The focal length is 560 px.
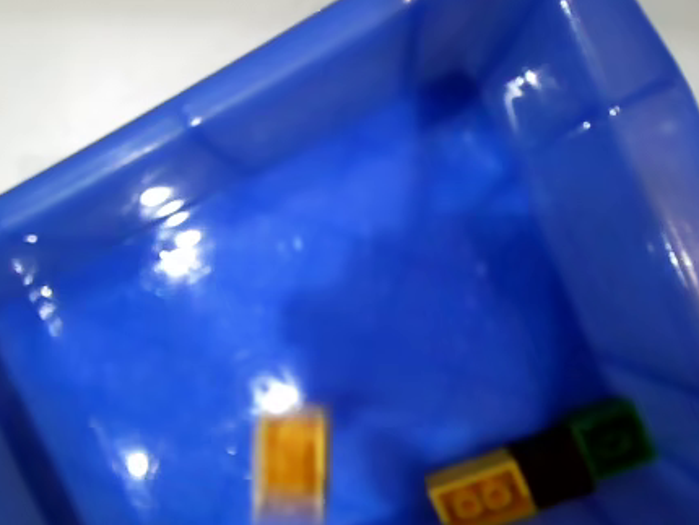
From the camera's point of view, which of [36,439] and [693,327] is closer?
[693,327]

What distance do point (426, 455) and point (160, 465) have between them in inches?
3.72

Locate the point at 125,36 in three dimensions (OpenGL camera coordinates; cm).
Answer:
(-7.3, 7.3, -18.7)

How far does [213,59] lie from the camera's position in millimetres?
185

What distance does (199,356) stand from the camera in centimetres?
19.1

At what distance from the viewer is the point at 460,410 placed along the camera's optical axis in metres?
0.18

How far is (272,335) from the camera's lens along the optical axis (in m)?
0.19

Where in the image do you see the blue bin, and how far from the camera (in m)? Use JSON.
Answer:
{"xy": [678, 265], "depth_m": 0.115}

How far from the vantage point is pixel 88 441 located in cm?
19.7

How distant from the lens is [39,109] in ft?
0.63

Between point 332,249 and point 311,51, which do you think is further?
point 332,249

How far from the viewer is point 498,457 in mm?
175

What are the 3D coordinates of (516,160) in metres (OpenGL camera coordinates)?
(0.049, 0.030, -0.175)

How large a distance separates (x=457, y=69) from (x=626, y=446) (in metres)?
0.12

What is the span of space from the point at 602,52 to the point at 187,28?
0.417 feet

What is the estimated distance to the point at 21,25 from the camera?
189 mm

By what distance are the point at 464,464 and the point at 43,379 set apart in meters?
0.15

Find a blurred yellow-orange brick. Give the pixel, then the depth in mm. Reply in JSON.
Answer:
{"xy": [290, 467], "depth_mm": 190}
